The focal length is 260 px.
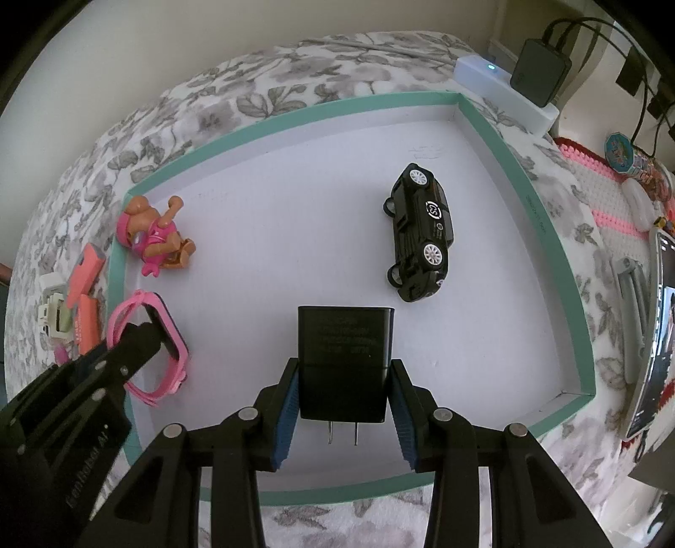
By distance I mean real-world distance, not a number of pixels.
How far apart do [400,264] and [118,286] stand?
0.200 m

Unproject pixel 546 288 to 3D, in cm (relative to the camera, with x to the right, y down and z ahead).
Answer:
(12.9, -0.6, 12.7)

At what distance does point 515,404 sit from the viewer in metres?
0.117

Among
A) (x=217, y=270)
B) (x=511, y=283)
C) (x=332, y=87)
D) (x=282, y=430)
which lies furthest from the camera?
(x=332, y=87)

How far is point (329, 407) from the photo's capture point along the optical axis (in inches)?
4.06

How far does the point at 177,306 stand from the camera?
0.498 ft

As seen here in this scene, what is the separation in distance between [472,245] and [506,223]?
0.114ft

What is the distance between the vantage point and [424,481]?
0.093 metres

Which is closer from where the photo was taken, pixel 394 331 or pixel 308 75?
pixel 394 331

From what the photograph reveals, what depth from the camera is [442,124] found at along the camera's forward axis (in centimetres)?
16.5

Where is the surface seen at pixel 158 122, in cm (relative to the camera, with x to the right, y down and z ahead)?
(-24.8, -23.6, 22.4)

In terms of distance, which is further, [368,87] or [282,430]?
[368,87]

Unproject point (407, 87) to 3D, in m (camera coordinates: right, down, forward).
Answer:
(0.063, -0.202, 0.183)

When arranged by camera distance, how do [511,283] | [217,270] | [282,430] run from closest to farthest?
1. [282,430]
2. [511,283]
3. [217,270]

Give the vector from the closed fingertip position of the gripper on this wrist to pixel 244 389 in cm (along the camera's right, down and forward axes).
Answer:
(-5.8, 1.7, 0.6)

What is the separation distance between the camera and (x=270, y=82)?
208mm

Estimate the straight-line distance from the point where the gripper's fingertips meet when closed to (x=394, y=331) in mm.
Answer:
33

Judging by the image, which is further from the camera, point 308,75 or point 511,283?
point 308,75

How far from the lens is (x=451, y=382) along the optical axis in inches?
4.93

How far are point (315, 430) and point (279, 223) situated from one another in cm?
12.5

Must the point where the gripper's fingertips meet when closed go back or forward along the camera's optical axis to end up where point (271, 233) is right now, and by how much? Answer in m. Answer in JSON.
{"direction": "forward", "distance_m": 0.026}

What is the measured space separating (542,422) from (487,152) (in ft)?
0.591

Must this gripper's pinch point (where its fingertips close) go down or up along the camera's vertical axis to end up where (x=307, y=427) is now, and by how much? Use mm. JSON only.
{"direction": "down", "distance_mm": 34}

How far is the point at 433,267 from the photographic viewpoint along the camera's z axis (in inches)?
4.18

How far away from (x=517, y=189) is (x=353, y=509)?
0.734 feet

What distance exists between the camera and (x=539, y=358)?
12.1cm

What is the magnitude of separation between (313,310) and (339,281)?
4.0 centimetres
